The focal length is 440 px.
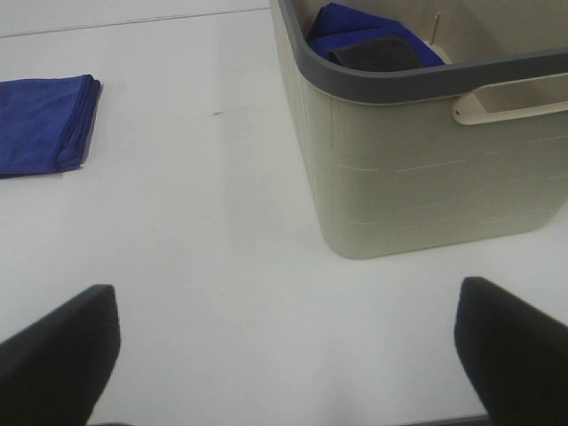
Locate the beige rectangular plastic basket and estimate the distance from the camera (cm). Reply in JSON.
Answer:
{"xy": [416, 177], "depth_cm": 31.2}

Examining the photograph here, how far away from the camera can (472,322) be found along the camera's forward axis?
0.11m

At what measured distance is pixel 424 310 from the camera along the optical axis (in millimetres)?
378

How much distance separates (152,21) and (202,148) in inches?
11.74

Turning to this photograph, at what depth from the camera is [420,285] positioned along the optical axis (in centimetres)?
39.3

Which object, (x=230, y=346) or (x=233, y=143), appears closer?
(x=230, y=346)

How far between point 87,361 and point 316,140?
0.23 meters

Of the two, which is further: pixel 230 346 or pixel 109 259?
pixel 109 259

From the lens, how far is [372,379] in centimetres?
34.5

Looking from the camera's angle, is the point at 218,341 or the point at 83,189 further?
the point at 83,189

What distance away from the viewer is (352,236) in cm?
37.5

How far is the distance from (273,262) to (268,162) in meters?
0.13

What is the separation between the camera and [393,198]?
33.0cm

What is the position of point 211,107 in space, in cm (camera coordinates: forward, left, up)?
(55.5, 9.0, 11.2)

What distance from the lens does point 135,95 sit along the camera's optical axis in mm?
577

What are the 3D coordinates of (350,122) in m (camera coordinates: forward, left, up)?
(0.266, -0.039, 0.045)

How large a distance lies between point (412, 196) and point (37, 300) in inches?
13.23

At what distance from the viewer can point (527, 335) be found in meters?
0.09
